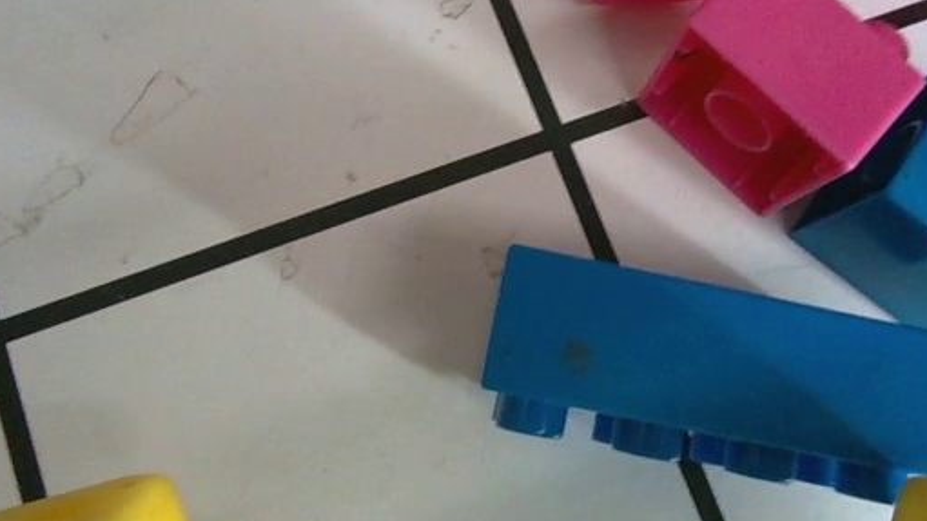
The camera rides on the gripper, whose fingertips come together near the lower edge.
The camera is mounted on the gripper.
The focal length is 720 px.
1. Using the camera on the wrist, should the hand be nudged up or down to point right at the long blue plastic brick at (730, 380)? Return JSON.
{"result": "up"}
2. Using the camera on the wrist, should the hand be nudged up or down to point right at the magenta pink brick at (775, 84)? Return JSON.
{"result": "up"}
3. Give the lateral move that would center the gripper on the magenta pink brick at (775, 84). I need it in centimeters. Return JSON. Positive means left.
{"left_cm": -3.3}
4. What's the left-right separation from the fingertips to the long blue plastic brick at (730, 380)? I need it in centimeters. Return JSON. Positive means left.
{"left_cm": -2.5}
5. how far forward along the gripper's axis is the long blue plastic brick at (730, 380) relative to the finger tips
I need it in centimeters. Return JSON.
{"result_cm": 0.7}
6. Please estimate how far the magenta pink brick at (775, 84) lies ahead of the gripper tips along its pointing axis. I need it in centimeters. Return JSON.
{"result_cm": 3.2}
